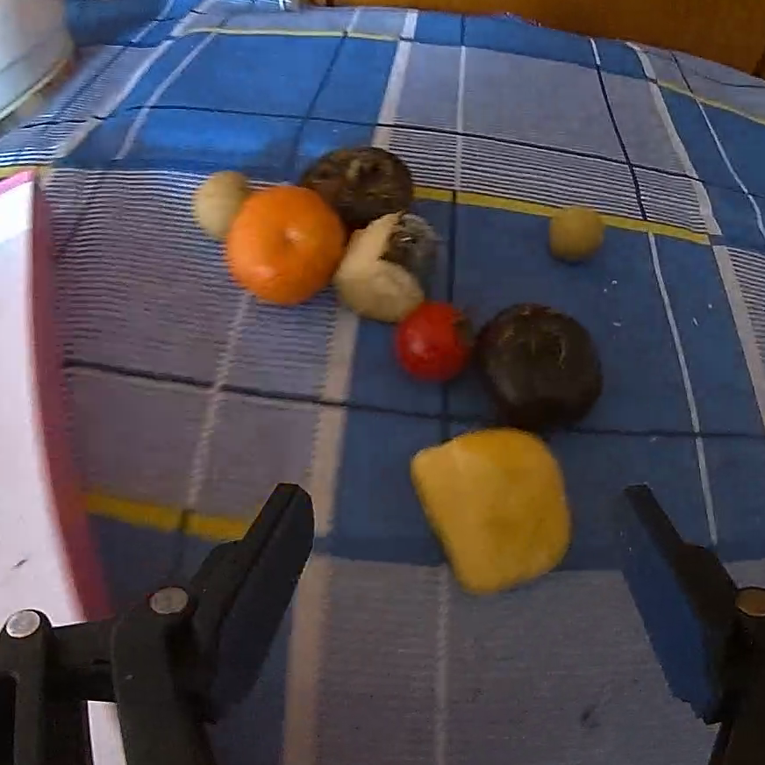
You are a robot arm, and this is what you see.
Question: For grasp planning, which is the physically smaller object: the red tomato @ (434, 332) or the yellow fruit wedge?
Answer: the red tomato

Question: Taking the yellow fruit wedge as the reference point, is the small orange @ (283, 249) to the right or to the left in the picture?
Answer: left

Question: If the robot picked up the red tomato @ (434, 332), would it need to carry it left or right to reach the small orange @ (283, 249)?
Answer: left

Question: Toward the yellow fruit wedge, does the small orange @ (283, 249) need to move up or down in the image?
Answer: down

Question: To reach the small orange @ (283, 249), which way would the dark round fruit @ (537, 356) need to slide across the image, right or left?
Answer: left

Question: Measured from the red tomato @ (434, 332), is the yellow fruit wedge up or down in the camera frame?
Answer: down

